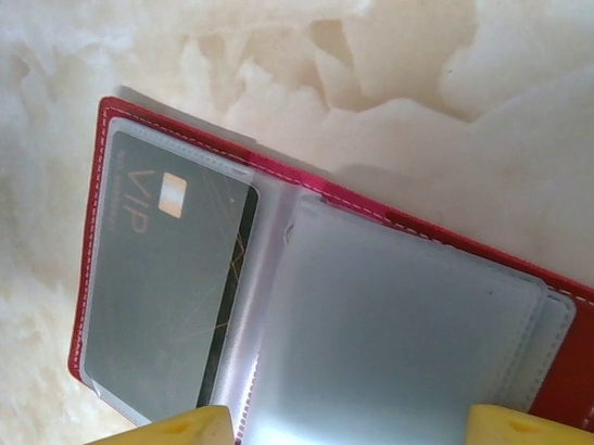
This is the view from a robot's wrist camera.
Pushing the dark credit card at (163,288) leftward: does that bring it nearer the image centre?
no

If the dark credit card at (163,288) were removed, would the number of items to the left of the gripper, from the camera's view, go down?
yes

